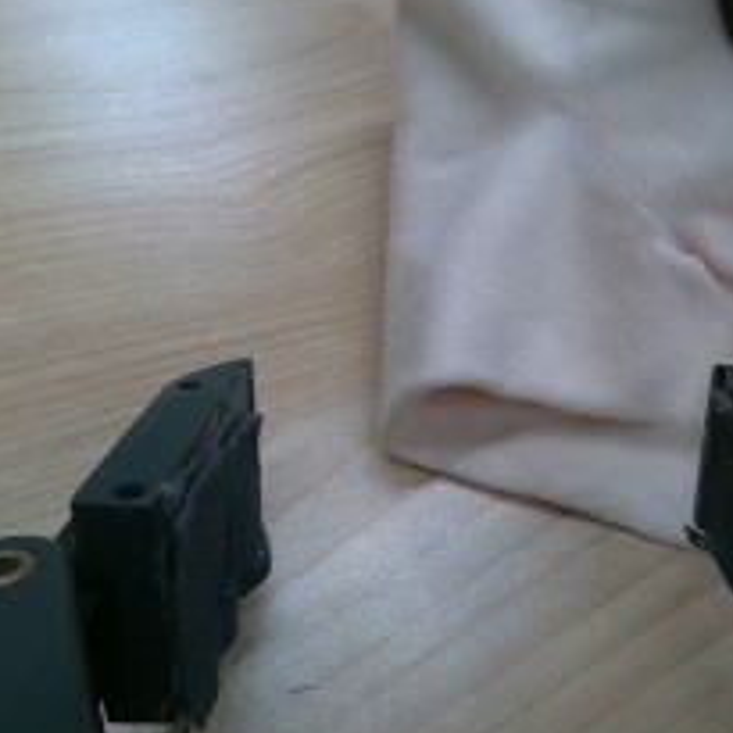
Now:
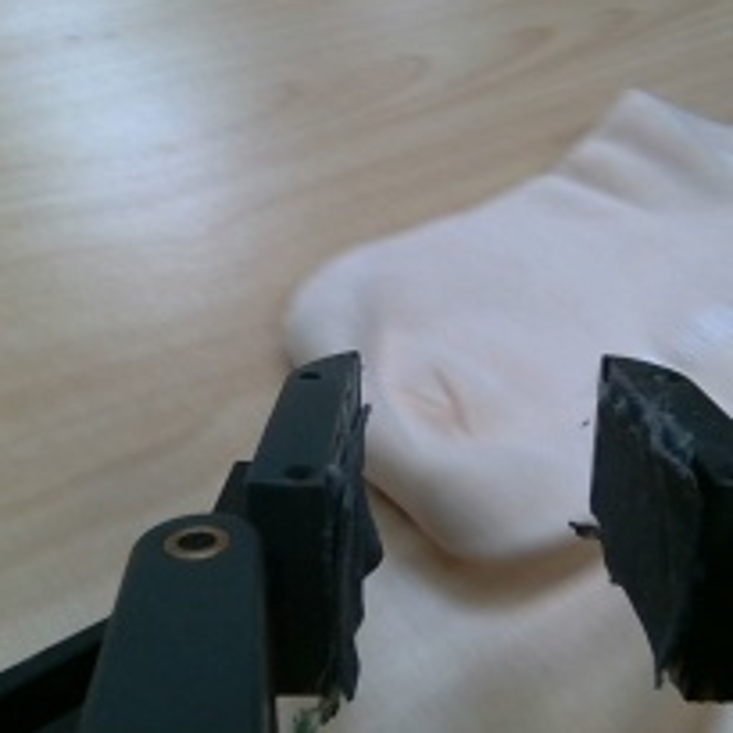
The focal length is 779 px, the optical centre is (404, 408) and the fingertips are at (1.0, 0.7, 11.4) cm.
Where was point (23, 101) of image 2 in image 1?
[27, 5]
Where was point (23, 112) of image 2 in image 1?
[26, 19]
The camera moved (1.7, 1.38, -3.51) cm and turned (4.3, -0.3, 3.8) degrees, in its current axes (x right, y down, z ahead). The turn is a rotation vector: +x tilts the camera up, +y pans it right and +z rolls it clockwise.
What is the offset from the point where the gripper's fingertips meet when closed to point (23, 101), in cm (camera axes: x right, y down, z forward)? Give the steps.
Match in image 1: (27, 5)
Lens distortion: small
Without the rotation = (27, 5) rotated by (-4.3, 0.3, -3.8) degrees = (22, 102)
Parallax in x = 22 - 23 = -1 px, too small to triangulate
Estimated depth ≈ 20.1 cm
Right of the camera = (x - centre x) · depth / focal length = (23 - 404) · 20.1 / 779 = -9.8 cm
Down from the camera = (y - centre y) · depth / focal length = (101 - 408) · 20.1 / 779 = -7.9 cm
Offset = (right, down, depth) - fingertips = (-9.8, -7.9, 20.1) - (1.0, 0.7, 11.4) = (-10.8, -8.6, 8.7) cm
Is that point where the fingertips would close? no
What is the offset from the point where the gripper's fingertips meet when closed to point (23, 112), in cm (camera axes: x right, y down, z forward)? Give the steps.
Match in image 1: (26, 19)
Lens distortion: small
Without the rotation = (26, 19) rotated by (-4.3, 0.3, -3.8) degrees = (21, 115)
Parallax in y = 115 - 112 = 3 px, too small to triangulate
Estimated depth ≈ 19.8 cm
Right of the camera = (x - centre x) · depth / focal length = (23 - 404) · 19.8 / 779 = -9.7 cm
Down from the camera = (y - centre y) · depth / focal length = (112 - 408) · 19.8 / 779 = -7.5 cm
Offset = (right, down, depth) - fingertips = (-9.7, -7.5, 19.8) - (1.0, 0.7, 11.4) = (-10.7, -8.2, 8.4) cm
Is that point where the fingertips would close? no
